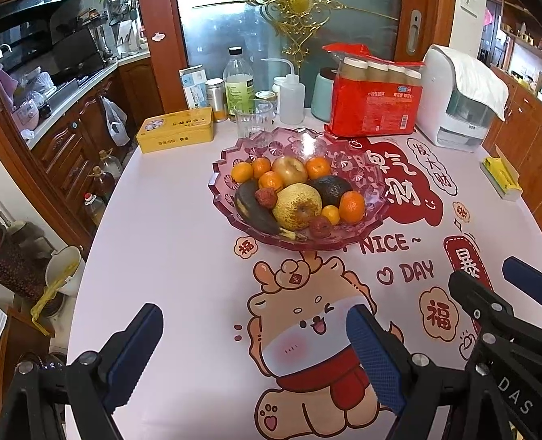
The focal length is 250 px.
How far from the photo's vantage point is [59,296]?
91.3 centimetres

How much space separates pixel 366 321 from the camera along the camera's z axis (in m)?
0.094

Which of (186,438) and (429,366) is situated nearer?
(429,366)

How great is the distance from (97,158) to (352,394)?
68.36 inches

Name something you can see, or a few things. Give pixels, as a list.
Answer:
- pink glass fruit bowl [374, 192]
- empty-looking drinking glass [253, 119]

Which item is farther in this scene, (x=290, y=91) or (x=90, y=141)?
(x=90, y=141)

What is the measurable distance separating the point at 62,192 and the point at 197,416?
4.359ft

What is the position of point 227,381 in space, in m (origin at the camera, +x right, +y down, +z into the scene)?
(-0.048, 0.190, 0.246)

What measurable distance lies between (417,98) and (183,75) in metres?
0.617

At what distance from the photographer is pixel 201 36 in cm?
50.7

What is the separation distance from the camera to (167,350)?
266 millimetres

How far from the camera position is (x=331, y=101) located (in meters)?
0.531

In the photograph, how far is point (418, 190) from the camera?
0.464 m

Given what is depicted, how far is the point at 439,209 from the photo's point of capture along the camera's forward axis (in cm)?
43.4

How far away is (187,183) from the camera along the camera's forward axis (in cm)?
46.2

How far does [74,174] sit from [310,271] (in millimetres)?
1429

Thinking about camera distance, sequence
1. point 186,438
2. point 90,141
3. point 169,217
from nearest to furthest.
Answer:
point 186,438 < point 169,217 < point 90,141

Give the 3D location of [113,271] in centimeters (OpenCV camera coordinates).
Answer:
(-25.2, 7.9, 33.4)
